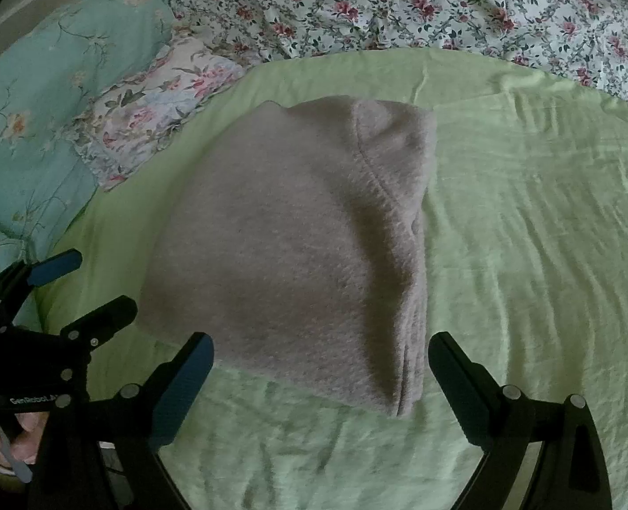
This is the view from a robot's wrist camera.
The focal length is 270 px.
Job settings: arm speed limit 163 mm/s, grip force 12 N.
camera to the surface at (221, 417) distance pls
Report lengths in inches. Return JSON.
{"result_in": 6.5}
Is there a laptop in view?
No, there isn't.
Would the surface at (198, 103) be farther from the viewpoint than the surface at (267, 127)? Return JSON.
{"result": true}
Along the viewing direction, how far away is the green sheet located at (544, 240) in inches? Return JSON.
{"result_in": 6.6}
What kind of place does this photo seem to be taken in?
It looks like the top of a bed, with pillows and bedding.
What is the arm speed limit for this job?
163 mm/s
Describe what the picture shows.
Black gripper jaws reach toward a folded greyish-brown fuzzy cloth lying on a light green sheet, with floral fabrics and pillows along the far side.
